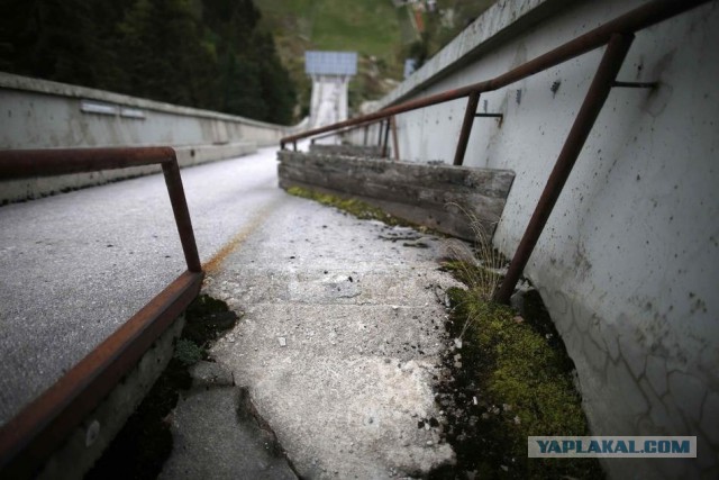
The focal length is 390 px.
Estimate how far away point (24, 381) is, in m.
0.986
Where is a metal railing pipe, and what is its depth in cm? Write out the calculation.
Location: (566, 157)
Endpoints: (499, 301), (625, 34)
Apparent size = √((625 - 499)² + (301 - 34)²) = 295 px
Real size ≈ 88.0 cm
Depth = focal length × real size / apparent size = 390 × 88.0 / 295 = 116.3 cm
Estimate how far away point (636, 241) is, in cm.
106.7
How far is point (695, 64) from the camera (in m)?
0.991
